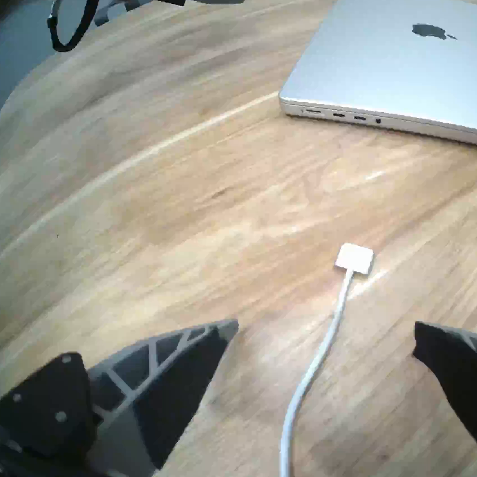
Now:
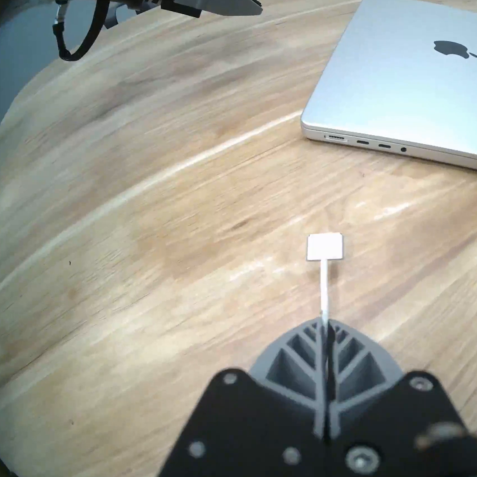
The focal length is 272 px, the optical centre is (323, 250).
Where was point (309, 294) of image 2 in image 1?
[283, 255]
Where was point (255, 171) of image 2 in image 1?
[234, 145]
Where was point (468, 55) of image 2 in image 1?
[445, 36]
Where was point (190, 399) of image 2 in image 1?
hidden
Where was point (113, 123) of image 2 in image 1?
[102, 109]
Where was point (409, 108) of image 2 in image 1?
[384, 83]
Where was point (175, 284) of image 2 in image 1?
[155, 250]
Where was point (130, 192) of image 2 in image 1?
[116, 169]
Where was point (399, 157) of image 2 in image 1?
[375, 130]
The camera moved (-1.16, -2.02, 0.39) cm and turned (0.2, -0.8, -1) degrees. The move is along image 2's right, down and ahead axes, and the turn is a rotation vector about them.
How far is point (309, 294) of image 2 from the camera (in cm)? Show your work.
Same point in image 1: (283, 255)
Lens distortion: small
With the camera's turn undone = (283, 255) rotated by (-0.2, 0.8, 1) degrees = (287, 255)
Shift in y = 255 − 294 = -39 px
Pixels from centre = 255 − 250 = 5 px
Depth = (focal length × move down − pixels from centre × move ahead) / shift = (272 × (-2.02) − 5 × 0.39) / (-39) = (-549.44 − 1.95) / (-39) = -551.39 / (-39) = 14.1 cm
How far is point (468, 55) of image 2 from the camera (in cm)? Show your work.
Same point in image 1: (445, 36)
Lens distortion: too large to triangulate
Estimated depth ≈ 23.1 cm
